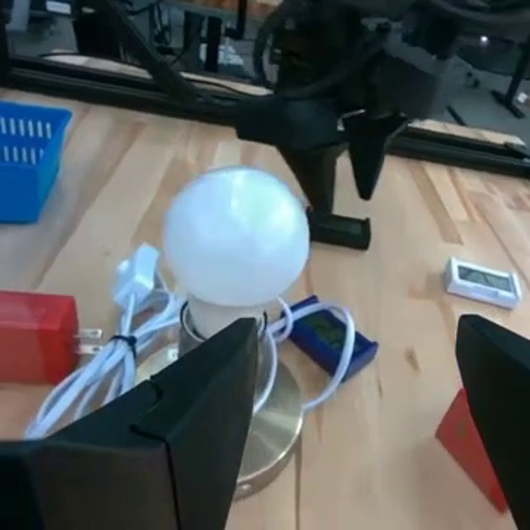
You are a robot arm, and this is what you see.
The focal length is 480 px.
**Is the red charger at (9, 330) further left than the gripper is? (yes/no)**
yes

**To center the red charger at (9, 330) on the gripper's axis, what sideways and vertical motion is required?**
16.8 cm to the left, 6.0 cm down.

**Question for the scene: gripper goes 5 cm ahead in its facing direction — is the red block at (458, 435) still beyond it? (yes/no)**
yes

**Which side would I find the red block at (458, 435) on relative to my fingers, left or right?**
right

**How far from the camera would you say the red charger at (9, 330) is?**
About 23.9 cm.

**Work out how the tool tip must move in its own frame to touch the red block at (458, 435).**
6.7 cm to the right, 13.4 cm down, 12.7 cm forward.

